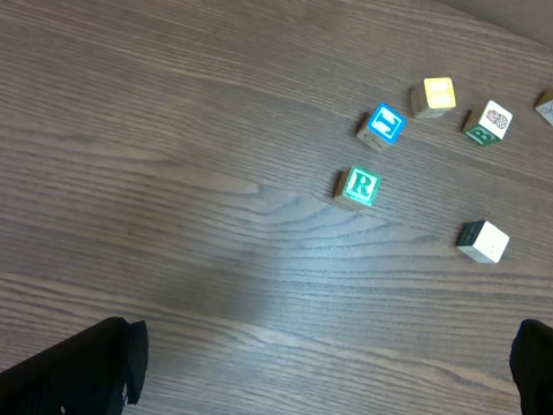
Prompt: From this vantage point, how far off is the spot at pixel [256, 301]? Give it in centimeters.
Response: roughly 33.6 cm

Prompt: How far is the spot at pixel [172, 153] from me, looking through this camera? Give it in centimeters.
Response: roughly 34.4 cm

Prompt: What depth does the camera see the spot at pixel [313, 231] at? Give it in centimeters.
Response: roughly 35.0 cm

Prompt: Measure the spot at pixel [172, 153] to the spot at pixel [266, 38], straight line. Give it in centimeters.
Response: roughly 14.6 cm

